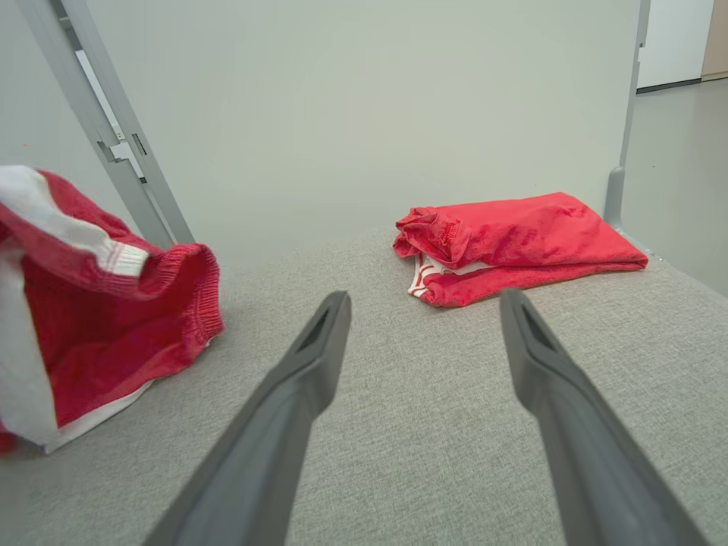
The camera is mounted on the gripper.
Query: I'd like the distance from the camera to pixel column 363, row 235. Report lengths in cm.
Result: Its depth is about 46.4 centimetres.
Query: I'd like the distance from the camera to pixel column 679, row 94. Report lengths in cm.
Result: Its depth is about 291.7 centimetres.
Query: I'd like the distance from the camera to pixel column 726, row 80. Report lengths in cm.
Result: Its depth is about 297.5 centimetres.
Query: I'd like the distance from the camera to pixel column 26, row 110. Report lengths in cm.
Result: Its depth is about 61.2 centimetres.
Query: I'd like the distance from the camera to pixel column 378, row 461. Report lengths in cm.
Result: Its depth is about 20.7 centimetres.
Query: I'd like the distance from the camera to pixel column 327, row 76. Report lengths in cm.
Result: Its depth is about 65.3 centimetres.
